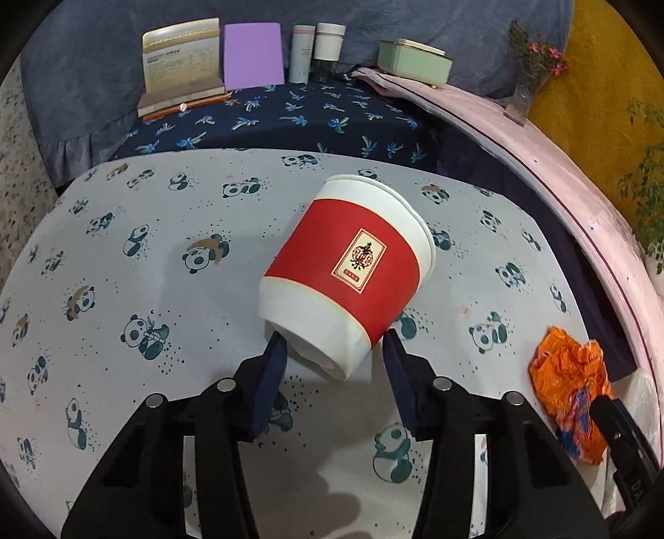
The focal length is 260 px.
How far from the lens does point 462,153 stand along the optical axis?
53.3 cm

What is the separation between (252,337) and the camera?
0.13 metres

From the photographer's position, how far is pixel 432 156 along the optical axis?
0.58 meters

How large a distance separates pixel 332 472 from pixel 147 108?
650 mm

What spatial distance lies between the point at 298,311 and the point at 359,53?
842mm

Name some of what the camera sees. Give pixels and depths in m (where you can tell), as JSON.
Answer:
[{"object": "purple board", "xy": [253, 54]}, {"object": "panda-print tablecloth", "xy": [145, 249], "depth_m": 0.157}, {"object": "green box", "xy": [415, 62], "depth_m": 0.496}, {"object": "wrapper", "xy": [569, 382]}]

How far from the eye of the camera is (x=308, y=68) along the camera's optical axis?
569mm

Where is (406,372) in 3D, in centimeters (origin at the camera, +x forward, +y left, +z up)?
(8.4, -2.6, -3.7)

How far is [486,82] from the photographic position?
0.69 metres

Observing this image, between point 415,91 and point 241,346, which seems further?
point 415,91

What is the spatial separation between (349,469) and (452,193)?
10.47 inches

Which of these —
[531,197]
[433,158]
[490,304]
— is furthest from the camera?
[433,158]

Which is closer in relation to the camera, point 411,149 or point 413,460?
point 413,460

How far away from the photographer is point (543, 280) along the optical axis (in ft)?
0.63

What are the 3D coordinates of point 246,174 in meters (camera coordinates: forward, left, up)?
(0.222, 0.082, 0.090)

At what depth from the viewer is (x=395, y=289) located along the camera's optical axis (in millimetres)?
113

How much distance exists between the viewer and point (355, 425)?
11.0cm

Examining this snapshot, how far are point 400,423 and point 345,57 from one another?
2.865 feet
